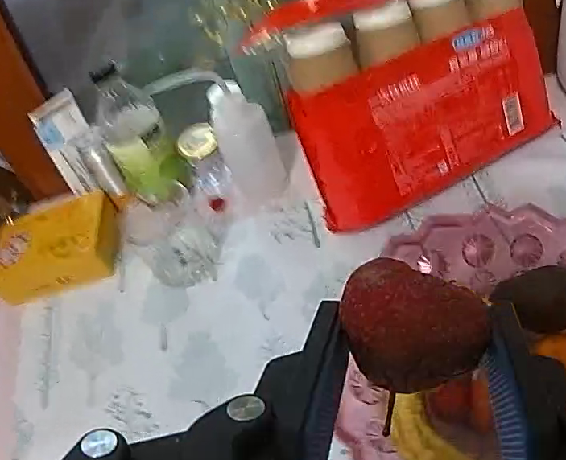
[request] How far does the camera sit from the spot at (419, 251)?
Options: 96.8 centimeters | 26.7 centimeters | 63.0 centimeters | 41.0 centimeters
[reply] 41.0 centimeters
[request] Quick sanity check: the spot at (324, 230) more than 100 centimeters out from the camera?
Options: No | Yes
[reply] No
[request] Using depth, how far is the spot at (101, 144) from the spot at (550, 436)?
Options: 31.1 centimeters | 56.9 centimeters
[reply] 56.9 centimeters
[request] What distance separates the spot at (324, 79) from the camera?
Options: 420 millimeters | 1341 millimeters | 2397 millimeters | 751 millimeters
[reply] 420 millimeters
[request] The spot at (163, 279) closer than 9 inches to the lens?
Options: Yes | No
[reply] No
